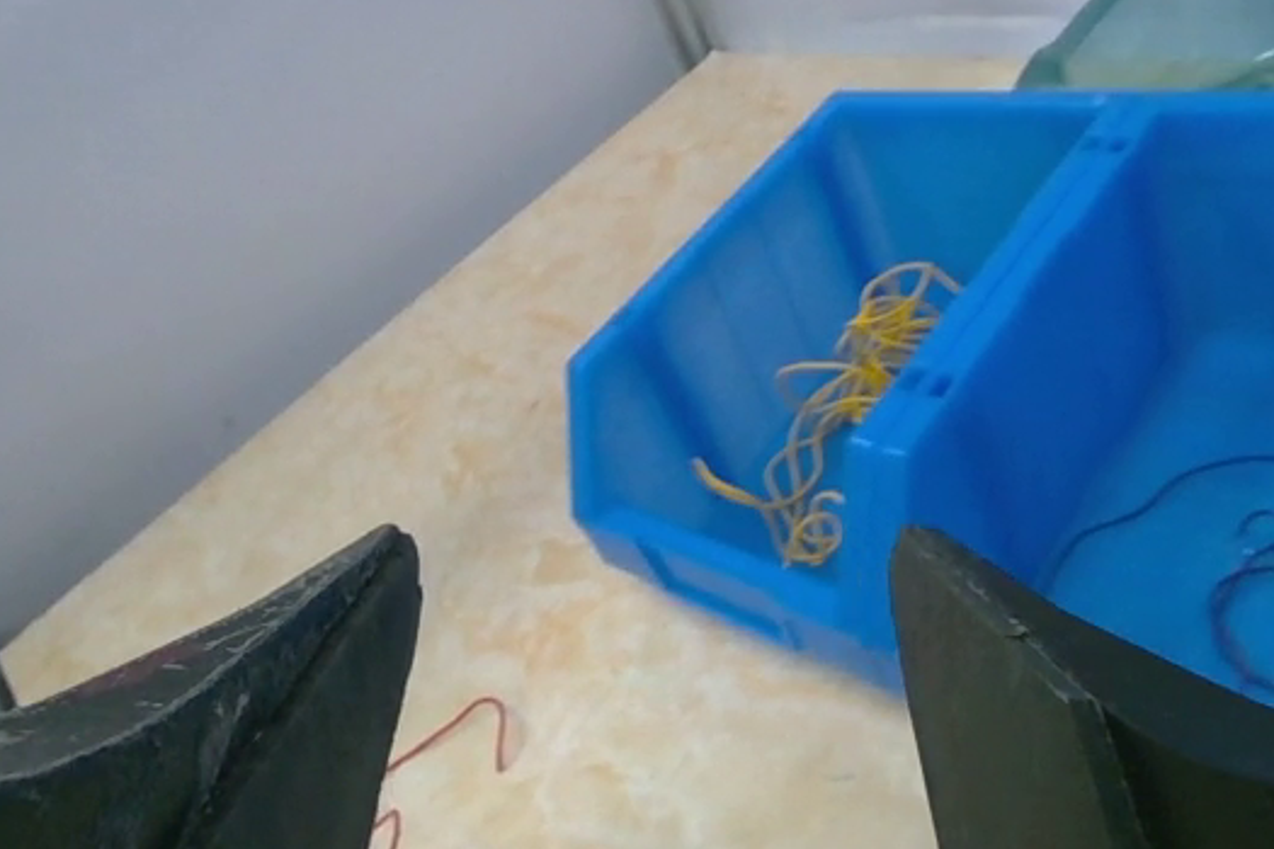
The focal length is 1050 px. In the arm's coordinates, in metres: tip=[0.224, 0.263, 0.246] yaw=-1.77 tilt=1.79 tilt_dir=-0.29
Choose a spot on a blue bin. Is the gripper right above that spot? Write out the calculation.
Blue bin: pixel (903, 180)
Spot straight below the gripper: below the image
Offset right in the image: about 0.062 m
Offset up in the image: about 0.361 m
Image right, in the arm's axes = (cos(yaw), sin(yaw)) = (cos(-1.77), sin(-1.77)) = (-0.198, -0.980)
Image up, in the arm's axes = (-sin(yaw), cos(yaw)) = (0.980, -0.198)
Move = offset right * image right + offset up * image up = 0.062 * (-0.198, -0.980) + 0.361 * (0.980, -0.198) = (0.342, -0.132) m
Target = tip + move = (0.224, 0.263) + (0.342, -0.132) = (0.566, 0.131) m
Length of the move = sqrt(0.342^2 + (-0.132)^2) = 0.367 m
Lined up (within 0.02 m)? 0.367 >= 0.02, so no
